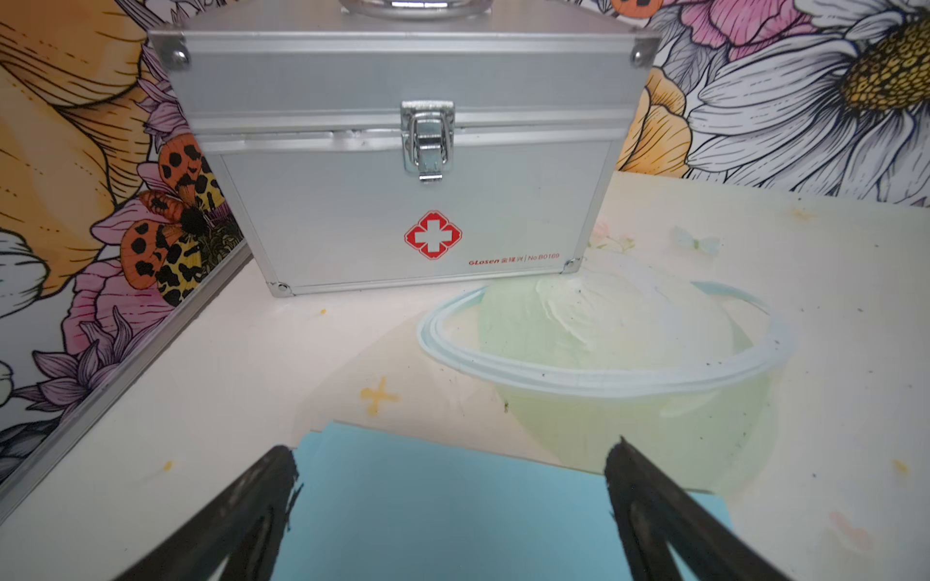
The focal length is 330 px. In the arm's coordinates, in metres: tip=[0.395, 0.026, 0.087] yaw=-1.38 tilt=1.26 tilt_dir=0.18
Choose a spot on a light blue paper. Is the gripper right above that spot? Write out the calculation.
Light blue paper: pixel (443, 503)
Spot straight below the gripper: (452, 528)
Error right in the picture ~ -0.004 m
Error up in the picture ~ 0.009 m
Picture right, in the arm's axes = (cos(yaw), sin(yaw)) = (cos(-1.38), sin(-1.38)) = (0.190, -0.982)
Picture up, in the arm's axes = (-sin(yaw), cos(yaw)) = (0.982, 0.190)
Move = error right * picture right + error up * picture up = -0.004 * (0.190, -0.982) + 0.009 * (0.982, 0.190) = (0.008, 0.006) m
New position = tip + move = (0.395, 0.026) + (0.008, 0.006) = (0.403, 0.032) m
Distance to move = sqrt(0.008**2 + 0.006**2) = 0.010 m
Lined up (within 0.02 m)? 0.010 < 0.02, so yes
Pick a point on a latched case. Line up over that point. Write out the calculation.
Latched case: pixel (403, 211)
Spot straight below the gripper: (452, 528)
Error right in the picture ~ -0.032 m
Error up in the picture ~ 0.144 m
Picture right, in the arm's axes = (cos(yaw), sin(yaw)) = (cos(-1.38), sin(-1.38)) = (0.190, -0.982)
Picture up, in the arm's axes = (-sin(yaw), cos(yaw)) = (0.982, 0.190)
Move = error right * picture right + error up * picture up = -0.032 * (0.190, -0.982) + 0.144 * (0.982, 0.190) = (0.135, 0.059) m
New position = tip + move = (0.395, 0.026) + (0.135, 0.059) = (0.530, 0.085) m
Distance to move = sqrt(0.135**2 + 0.059**2) = 0.147 m
Lined up before moving (within 0.02 m)? 0.147 >= 0.02, so no
